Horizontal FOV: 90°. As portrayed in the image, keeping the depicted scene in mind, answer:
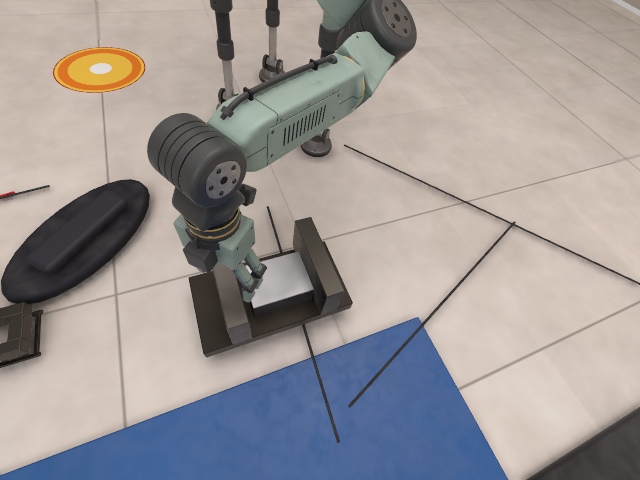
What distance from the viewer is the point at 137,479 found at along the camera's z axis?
50.4 cm

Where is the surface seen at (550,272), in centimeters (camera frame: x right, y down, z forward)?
(60.9, 8.6, 83.9)

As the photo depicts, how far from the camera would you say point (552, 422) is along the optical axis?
63.5 centimetres

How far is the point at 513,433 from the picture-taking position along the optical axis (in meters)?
0.62

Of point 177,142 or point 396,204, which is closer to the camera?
point 177,142

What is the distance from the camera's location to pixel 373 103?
1157 millimetres

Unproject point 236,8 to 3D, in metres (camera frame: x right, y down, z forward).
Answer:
(-0.375, -1.039, 1.424)

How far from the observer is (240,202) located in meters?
0.36

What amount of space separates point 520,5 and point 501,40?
0.57 metres

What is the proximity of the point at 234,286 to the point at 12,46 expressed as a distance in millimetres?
1281

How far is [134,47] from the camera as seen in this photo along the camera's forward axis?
1161 millimetres

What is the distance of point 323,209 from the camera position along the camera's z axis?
859 millimetres

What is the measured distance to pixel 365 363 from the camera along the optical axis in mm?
645

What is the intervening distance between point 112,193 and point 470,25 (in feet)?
6.06

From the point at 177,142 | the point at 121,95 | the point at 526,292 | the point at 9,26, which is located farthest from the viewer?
the point at 9,26

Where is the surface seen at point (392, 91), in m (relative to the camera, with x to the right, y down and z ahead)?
(0.278, -0.569, 1.215)

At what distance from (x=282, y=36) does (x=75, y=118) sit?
2.807ft

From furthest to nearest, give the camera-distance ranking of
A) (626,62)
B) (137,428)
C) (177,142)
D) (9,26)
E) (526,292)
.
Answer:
(626,62)
(9,26)
(526,292)
(137,428)
(177,142)

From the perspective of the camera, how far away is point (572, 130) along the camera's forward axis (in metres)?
1.22

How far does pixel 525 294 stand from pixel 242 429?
717 mm

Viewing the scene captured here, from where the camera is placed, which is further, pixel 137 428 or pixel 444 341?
pixel 444 341

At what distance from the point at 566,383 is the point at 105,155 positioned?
1253 millimetres
